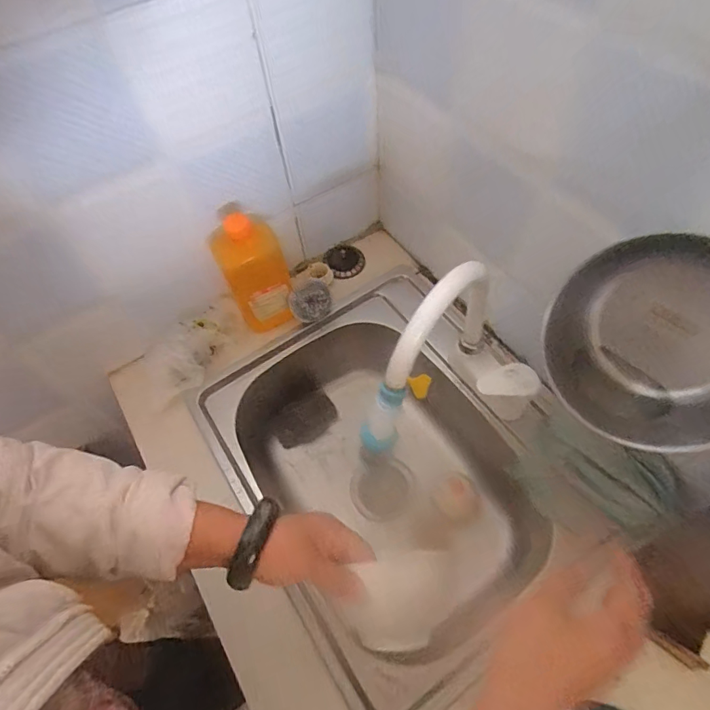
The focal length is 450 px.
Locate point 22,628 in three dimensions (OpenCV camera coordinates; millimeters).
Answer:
(-178, 147, 241)

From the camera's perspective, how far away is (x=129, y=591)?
0.918 meters

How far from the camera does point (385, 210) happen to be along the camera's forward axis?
29.71 inches

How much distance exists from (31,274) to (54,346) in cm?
11.1

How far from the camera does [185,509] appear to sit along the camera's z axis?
36.4 centimetres

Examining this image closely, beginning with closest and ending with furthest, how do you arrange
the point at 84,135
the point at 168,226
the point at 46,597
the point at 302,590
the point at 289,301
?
the point at 46,597
the point at 84,135
the point at 302,590
the point at 168,226
the point at 289,301

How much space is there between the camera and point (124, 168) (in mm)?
515

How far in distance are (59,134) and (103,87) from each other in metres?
0.068

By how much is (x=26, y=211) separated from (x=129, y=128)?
0.148 metres

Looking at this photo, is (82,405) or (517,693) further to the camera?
(82,405)

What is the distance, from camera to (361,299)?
744 mm

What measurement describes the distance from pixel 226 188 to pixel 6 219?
24.6 cm

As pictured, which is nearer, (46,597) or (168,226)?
(46,597)

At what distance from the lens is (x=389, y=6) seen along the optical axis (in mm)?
536

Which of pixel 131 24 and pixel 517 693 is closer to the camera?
pixel 517 693

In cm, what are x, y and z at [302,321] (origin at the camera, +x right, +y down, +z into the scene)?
(-8.3, -5.4, 71.7)

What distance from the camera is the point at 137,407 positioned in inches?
27.18

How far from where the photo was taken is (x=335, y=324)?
73.0cm

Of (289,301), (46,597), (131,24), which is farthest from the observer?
(289,301)

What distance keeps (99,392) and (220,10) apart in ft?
1.779

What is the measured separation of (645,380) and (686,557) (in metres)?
0.214

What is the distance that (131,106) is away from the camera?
0.473 m

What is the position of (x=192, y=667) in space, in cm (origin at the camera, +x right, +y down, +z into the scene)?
(-31.4, 60.6, 87.4)
